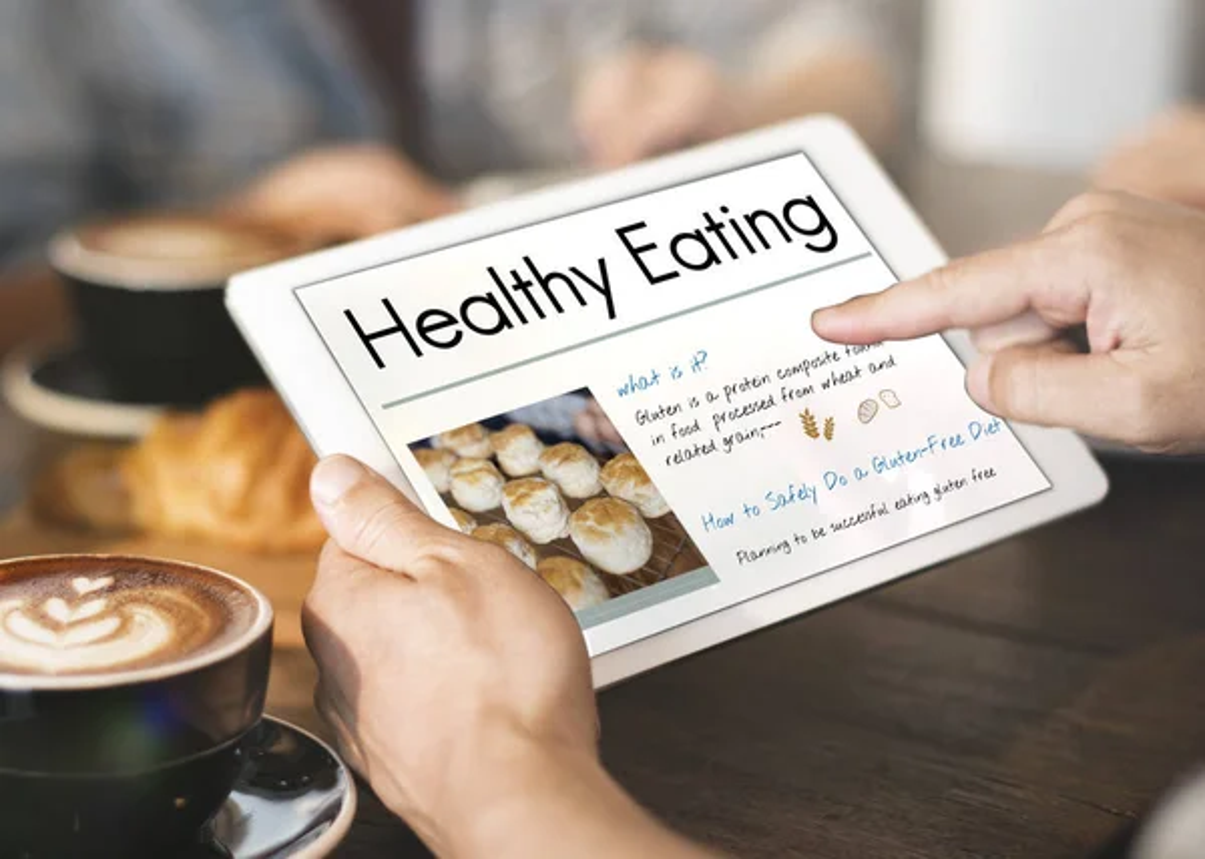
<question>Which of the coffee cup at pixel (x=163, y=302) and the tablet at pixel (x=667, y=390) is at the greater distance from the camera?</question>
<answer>The coffee cup</answer>
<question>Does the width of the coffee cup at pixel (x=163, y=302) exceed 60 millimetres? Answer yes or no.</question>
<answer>Yes</answer>
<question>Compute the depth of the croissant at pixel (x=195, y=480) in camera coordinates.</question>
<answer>Roughly 919 millimetres</answer>
